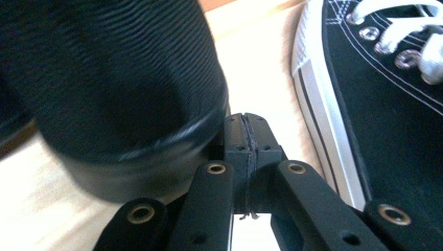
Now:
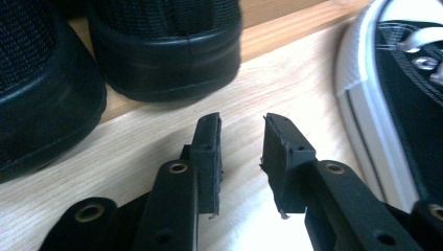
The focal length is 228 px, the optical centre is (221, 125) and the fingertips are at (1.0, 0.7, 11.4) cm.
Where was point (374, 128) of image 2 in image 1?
[322, 106]
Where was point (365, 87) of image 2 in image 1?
[312, 64]
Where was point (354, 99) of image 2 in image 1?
[305, 77]
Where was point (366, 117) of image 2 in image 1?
[315, 95]
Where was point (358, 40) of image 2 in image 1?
[308, 16]
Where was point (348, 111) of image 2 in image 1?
[301, 90]
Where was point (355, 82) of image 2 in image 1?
[305, 59]
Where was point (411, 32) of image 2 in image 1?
[357, 3]
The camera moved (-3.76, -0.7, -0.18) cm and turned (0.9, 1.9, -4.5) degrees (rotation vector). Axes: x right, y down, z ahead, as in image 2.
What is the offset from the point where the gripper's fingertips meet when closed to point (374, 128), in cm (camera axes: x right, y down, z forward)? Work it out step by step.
Same point in image 1: (322, 106)
Lens distortion: small
Without the rotation = (322, 106) rotated by (-0.9, -1.9, 4.5) degrees = (314, 117)
Shift in x = 314 - 374 = -60 px
Pixels from centre = 314 - 221 = 93 px
Depth = (focal length * move right - pixels from centre * move ahead) / shift = (228 * (-3.76) - 93 * (-0.18)) / (-60) = (-857.28 - (-16.74)) / (-60) = -840.54 / (-60) = 14.0 cm
Right of the camera = (x - centre x) * depth / focal length = (374 - 221) * 14.0 / 228 = 9.4 cm
Down from the camera = (y - centre y) * depth / focal length = (128 - 125) * 14.0 / 228 = 0.2 cm
Offset = (right, down, depth) - fingertips = (9.4, 0.2, 14.0) - (1.0, 0.7, 11.4) = (8.4, -0.5, 2.6) cm
Is that point where the fingertips would close? no
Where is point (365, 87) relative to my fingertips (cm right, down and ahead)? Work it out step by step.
Same point in image 1: (312, 64)
Lens distortion: small
Without the rotation = (312, 64) rotated by (-0.9, -1.9, 4.5) degrees = (307, 75)
Shift in x = 307 - 365 = -58 px
Pixels from centre = 307 - 221 = 86 px
Depth = (focal length * move right - pixels from centre * move ahead) / shift = (228 * (-3.76) - 86 * (-0.18)) / (-58) = (-857.28 - (-15.48)) / (-58) = -841.8 / (-58) = 14.5 cm
Right of the camera = (x - centre x) * depth / focal length = (365 - 221) * 14.5 / 228 = 9.2 cm
Down from the camera = (y - centre y) * depth / focal length = (87 - 125) * 14.5 / 228 = -2.4 cm
Offset = (right, down, depth) - fingertips = (9.2, -2.4, 14.5) - (1.0, 0.7, 11.4) = (8.2, -3.1, 3.1) cm
Is that point where the fingertips would close? no
